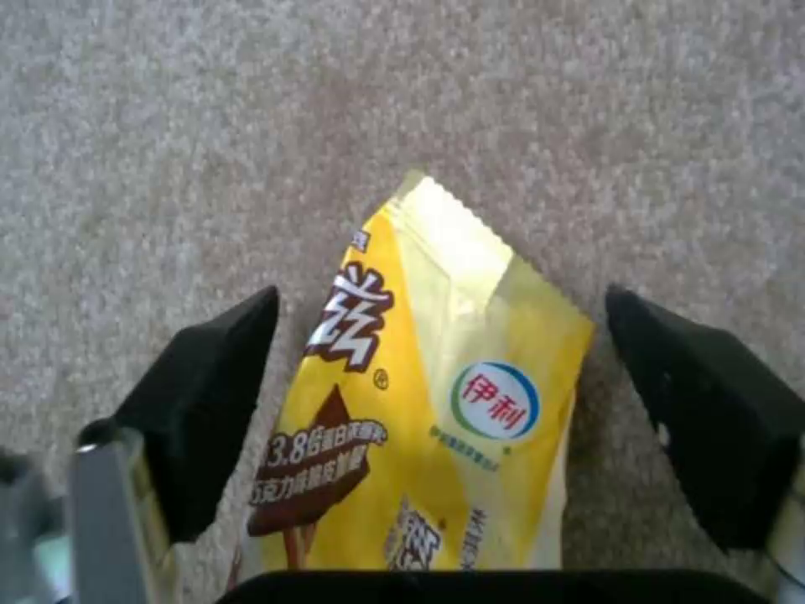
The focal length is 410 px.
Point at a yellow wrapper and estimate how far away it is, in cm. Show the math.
Location: (437, 395)
Opposite edges: (296, 374), (572, 410)
Apparent span = sqrt((572 - 296)**2 + (410 - 374)**2) = 278 px
True span ~ 6.7 cm
Distance = focal length * true span / apparent span = 410 * 6.7 / 278 = 9.9 cm
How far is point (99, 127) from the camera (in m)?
0.16
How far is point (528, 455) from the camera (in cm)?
9.9
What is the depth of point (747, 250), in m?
0.12
